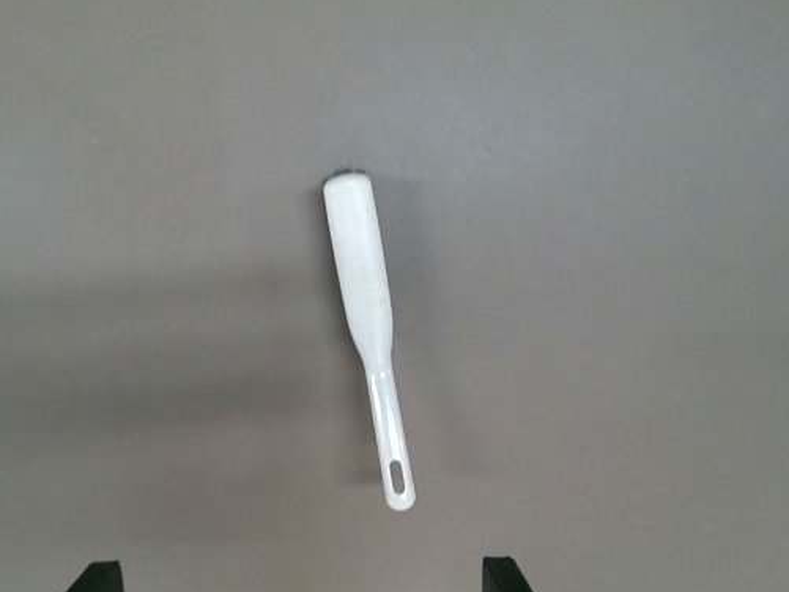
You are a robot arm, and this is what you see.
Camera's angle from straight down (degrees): 10°
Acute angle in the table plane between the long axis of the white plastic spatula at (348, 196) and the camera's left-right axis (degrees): 81°
